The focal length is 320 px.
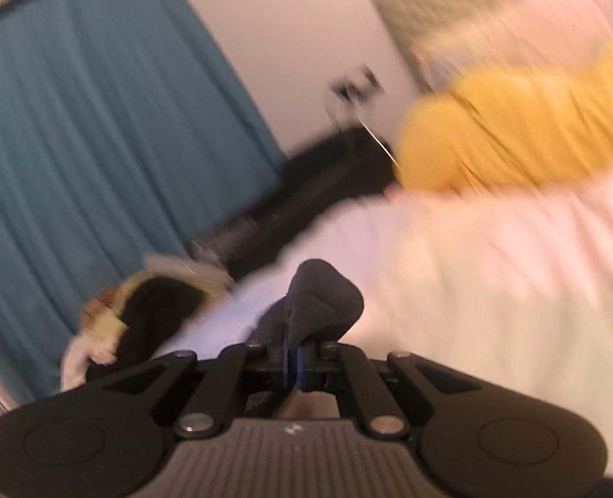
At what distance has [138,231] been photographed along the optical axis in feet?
4.21

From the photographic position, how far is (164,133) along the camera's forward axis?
1.34 metres

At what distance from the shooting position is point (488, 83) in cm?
40.5

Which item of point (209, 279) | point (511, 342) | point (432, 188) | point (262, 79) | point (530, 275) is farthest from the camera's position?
point (262, 79)

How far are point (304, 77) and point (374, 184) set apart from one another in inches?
23.84

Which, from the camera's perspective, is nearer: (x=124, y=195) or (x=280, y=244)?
(x=280, y=244)

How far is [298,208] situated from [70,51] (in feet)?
4.67

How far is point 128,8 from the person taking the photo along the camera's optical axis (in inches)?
45.86

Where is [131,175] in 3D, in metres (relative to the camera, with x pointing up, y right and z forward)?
(0.331, -0.772, 1.254)

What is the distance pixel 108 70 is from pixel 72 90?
20.1 centimetres

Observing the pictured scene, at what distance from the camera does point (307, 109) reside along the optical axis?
1.35m

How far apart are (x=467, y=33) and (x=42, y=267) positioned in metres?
1.66

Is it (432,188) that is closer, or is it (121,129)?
(432,188)

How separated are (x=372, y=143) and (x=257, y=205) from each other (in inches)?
25.17

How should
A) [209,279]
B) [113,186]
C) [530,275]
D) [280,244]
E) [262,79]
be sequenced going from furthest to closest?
[262,79] → [113,186] → [209,279] → [280,244] → [530,275]

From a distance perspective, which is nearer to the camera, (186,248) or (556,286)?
(556,286)

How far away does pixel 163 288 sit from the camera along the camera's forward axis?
955 millimetres

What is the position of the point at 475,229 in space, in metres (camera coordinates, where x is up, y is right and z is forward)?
(0.019, 0.164, 0.283)

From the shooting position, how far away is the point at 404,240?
33.4 cm

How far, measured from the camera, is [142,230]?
51.11 inches

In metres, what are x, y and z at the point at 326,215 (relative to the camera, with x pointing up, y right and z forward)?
(0.096, 0.058, 0.911)

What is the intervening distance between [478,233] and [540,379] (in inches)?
6.68

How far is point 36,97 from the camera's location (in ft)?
3.19
